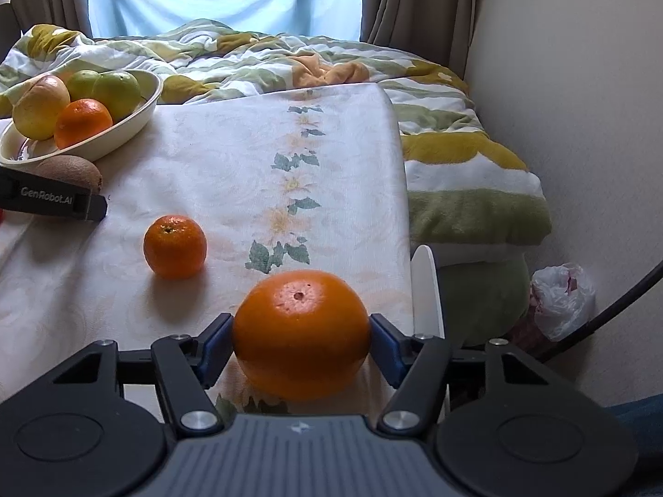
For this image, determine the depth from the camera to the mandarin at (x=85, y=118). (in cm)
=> 23.2 centimetres
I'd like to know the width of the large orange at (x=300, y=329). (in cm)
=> 4.9 centimetres
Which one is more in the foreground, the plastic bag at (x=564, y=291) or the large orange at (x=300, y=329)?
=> the large orange
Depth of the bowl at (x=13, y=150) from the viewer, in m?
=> 0.257 metres
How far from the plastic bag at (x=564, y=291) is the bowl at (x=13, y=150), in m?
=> 0.831 metres
